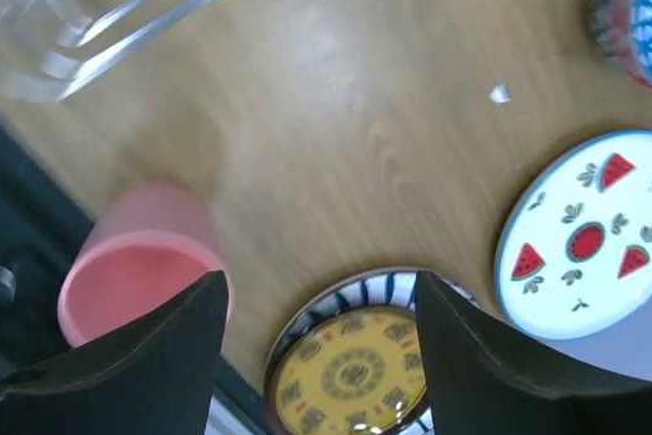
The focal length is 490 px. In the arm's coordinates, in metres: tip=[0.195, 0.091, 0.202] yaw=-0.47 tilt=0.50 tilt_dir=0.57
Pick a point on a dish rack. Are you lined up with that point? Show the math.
Dish rack: pixel (34, 21)
Spot straight below the gripper: (249, 120)
Offset right in the image ≈ -0.112 m
Offset up in the image ≈ 0.064 m
Image right, in the arm's axes = (cos(yaw), sin(yaw)) = (cos(-0.47), sin(-0.47)) = (0.892, -0.453)
Image up, in the arm's axes = (-sin(yaw), cos(yaw)) = (0.453, 0.892)
Move = offset right × image right + offset up × image up = -0.112 × (0.892, -0.453) + 0.064 × (0.453, 0.892) = (-0.071, 0.108) m
New position = tip + move = (0.195, 0.091) + (-0.071, 0.108) = (0.124, 0.199) m
Distance to move = √((-0.071)² + 0.108²) = 0.129 m
Lined up (within 0.02 m)? 0.129 ≥ 0.02, so no
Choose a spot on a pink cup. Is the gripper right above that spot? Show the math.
Pink cup: pixel (120, 284)
Spot straight below the gripper: (249, 120)
Offset right in the image ≈ -0.086 m
Offset up in the image ≈ -0.072 m
Image right, in the arm's axes = (cos(yaw), sin(yaw)) = (cos(-0.47), sin(-0.47)) = (0.892, -0.453)
Image up, in the arm's axes = (-sin(yaw), cos(yaw)) = (0.453, 0.892)
Move = offset right × image right + offset up × image up = -0.086 × (0.892, -0.453) + (-0.072) × (0.453, 0.892) = (-0.109, -0.025) m
New position = tip + move = (0.195, 0.091) + (-0.109, -0.025) = (0.086, 0.066) m
Distance to move = √((-0.109)² + (-0.025)²) = 0.112 m
Lined up (within 0.02 m)? 0.112 ≥ 0.02, so no
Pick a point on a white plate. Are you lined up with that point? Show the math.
White plate: pixel (595, 236)
Spot straight below the gripper: (249, 120)
Offset right in the image ≈ 0.295 m
Offset up in the image ≈ -0.125 m
Image right, in the arm's axes = (cos(yaw), sin(yaw)) = (cos(-0.47), sin(-0.47)) = (0.892, -0.453)
Image up, in the arm's axes = (-sin(yaw), cos(yaw)) = (0.453, 0.892)
Move = offset right × image right + offset up × image up = 0.295 × (0.892, -0.453) + (-0.125) × (0.453, 0.892) = (0.207, -0.245) m
New position = tip + move = (0.195, 0.091) + (0.207, -0.245) = (0.402, -0.154) m
Distance to move = √(0.207² + (-0.245)²) = 0.321 m
Lined up (within 0.02 m)? 0.321 ≥ 0.02, so no
